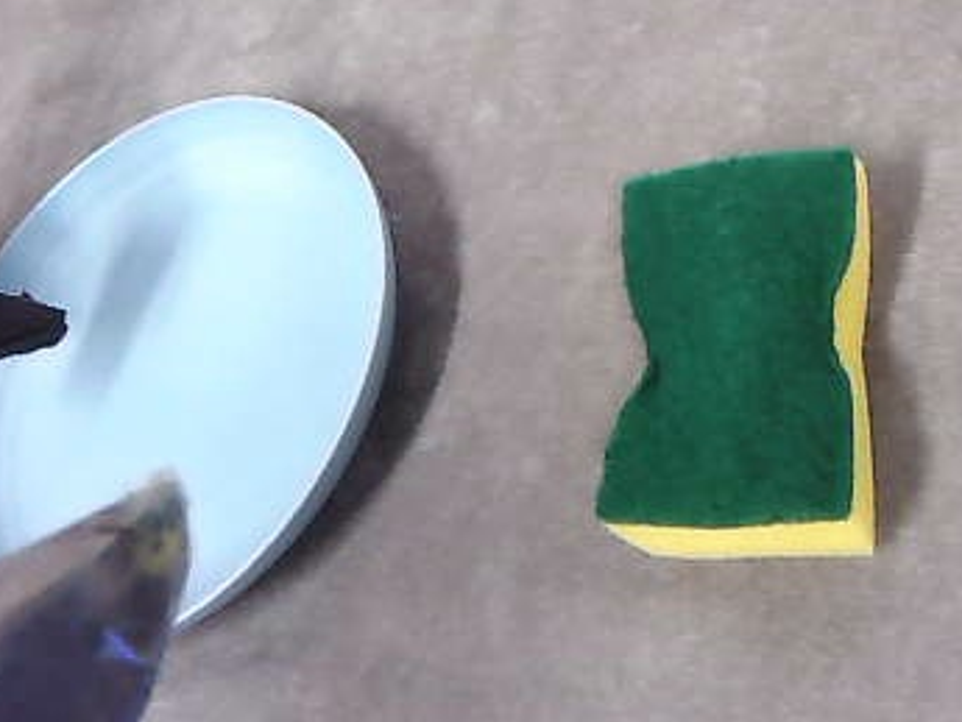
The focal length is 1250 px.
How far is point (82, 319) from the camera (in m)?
0.461
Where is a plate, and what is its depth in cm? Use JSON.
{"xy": [171, 361], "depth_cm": 43.8}
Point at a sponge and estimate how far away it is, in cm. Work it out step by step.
Pixel: (743, 355)
Edge pixels: (736, 157), (736, 556)
Apparent size = 556 - 157 = 399 px
Actual size ≈ 10.2 cm
Distance from the camera = focal length × actual size / apparent size = 1250 × 10.2 / 399 = 32.0 cm
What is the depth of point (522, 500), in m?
0.360
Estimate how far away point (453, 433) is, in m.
0.381
